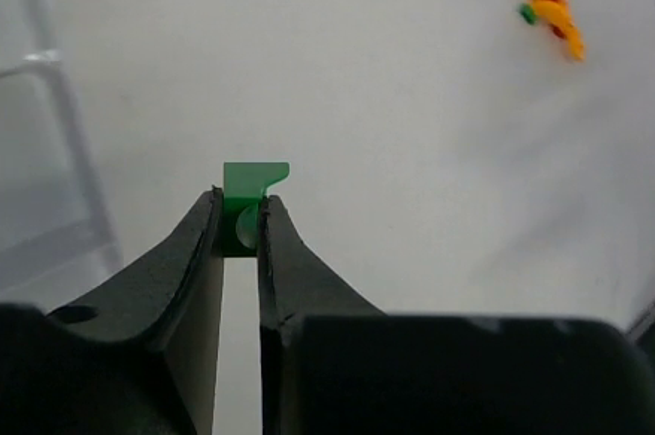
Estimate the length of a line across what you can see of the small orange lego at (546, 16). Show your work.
Real size ≈ 4.5 cm
Edges: (525, 20), (570, 12)
Size in pixels = √((570 − 525)² + (20 − 12)²) = 46 px
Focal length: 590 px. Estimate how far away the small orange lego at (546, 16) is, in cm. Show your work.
Distance = focal length × real size ÷ size in pixels = 590 × 4.5 ÷ 46 = 57.7 cm
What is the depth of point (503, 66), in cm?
58.1
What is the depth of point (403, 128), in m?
0.49
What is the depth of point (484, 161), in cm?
56.0
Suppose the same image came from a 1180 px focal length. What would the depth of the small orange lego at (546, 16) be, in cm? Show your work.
Distance = focal length × real size ÷ size in pixels = 1180 × 4.5 ÷ 46 = 115.4 cm
